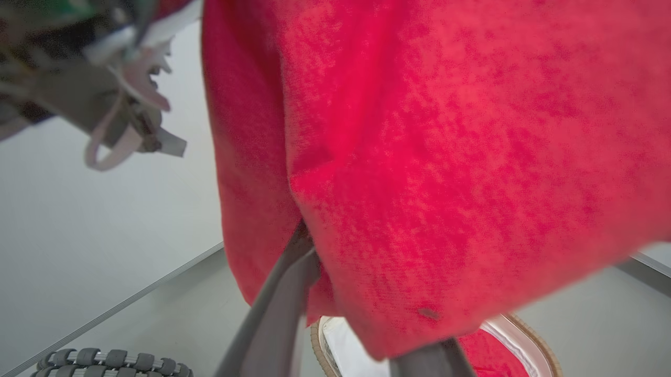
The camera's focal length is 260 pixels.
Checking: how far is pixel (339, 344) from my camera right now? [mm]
About 392 mm

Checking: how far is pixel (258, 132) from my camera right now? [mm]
About 82 mm

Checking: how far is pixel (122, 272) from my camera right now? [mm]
About 443 mm

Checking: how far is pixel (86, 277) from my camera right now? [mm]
About 406 mm

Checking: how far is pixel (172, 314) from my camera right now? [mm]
About 526 mm

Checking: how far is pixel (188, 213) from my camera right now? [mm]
About 477 mm

